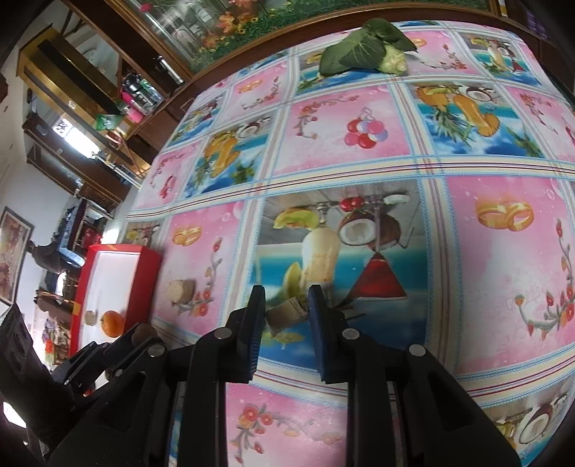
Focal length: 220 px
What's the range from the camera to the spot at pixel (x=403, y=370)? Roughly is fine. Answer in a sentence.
In camera coordinates, the spot at pixel (x=403, y=370) has a depth of 61 millimeters.
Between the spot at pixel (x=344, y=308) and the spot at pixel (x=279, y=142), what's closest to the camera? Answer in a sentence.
Between the spot at pixel (x=279, y=142) and the spot at pixel (x=344, y=308), the nearer to the camera turns out to be the spot at pixel (x=344, y=308).
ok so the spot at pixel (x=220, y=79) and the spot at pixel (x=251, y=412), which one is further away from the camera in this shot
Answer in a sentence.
Of the spot at pixel (x=220, y=79) and the spot at pixel (x=251, y=412), the one farther from the camera is the spot at pixel (x=220, y=79).
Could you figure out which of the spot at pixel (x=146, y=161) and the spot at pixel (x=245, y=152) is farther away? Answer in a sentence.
Of the spot at pixel (x=146, y=161) and the spot at pixel (x=245, y=152), the more remote from the camera is the spot at pixel (x=146, y=161).
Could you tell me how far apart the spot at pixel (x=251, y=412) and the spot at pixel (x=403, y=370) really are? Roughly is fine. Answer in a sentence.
Measured point to point, the spot at pixel (x=251, y=412) and the spot at pixel (x=403, y=370) are 112 millimeters apart.
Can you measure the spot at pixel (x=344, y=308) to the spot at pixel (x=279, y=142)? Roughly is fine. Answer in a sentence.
The distance of the spot at pixel (x=344, y=308) from the spot at pixel (x=279, y=142) is about 178 millimeters.
